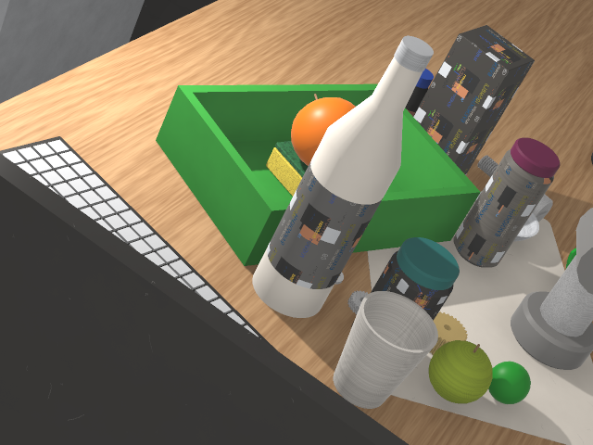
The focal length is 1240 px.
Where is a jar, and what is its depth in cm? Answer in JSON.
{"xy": [506, 202], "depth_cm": 135.7}
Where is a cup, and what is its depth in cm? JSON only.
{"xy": [378, 359], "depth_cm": 110.7}
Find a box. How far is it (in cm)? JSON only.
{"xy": [472, 93], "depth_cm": 142.0}
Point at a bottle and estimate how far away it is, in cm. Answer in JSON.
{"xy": [340, 192], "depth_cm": 112.6}
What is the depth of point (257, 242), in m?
1.228
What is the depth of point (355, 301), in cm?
125.8
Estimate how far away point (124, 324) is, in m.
0.882
